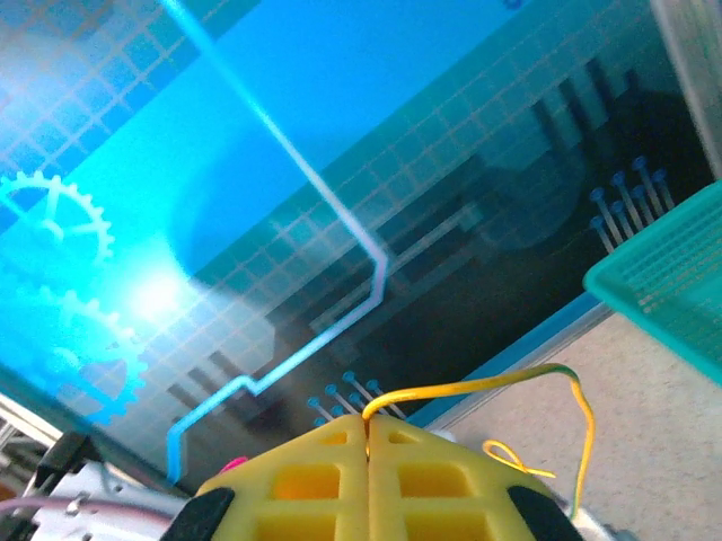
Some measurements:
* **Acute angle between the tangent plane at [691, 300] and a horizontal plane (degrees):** 11 deg
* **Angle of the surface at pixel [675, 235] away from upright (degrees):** 6 deg
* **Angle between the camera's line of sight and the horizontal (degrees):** 22 deg
